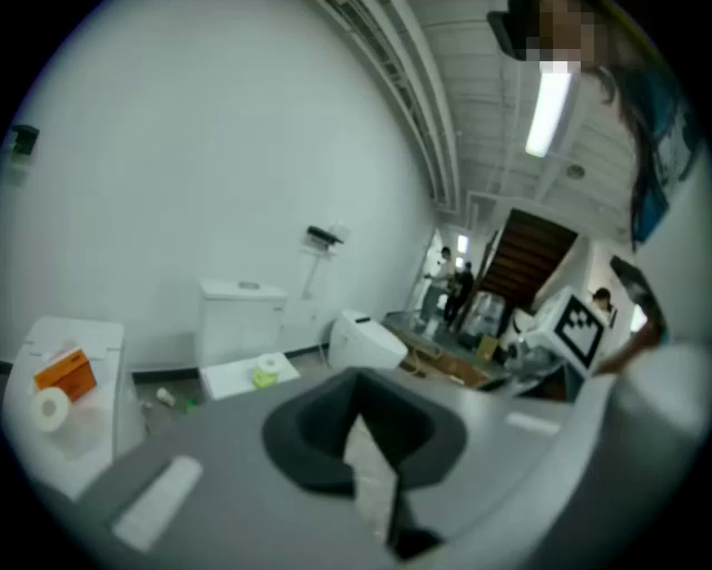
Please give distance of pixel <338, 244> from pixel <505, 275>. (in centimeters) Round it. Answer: 359 cm.
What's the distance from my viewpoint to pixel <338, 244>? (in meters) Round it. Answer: 1.37 m.
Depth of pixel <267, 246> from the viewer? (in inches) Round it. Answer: 36 in.
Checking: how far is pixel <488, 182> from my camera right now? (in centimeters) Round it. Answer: 178 cm.
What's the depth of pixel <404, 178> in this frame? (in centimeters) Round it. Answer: 180 cm.
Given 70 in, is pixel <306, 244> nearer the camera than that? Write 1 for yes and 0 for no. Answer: 1
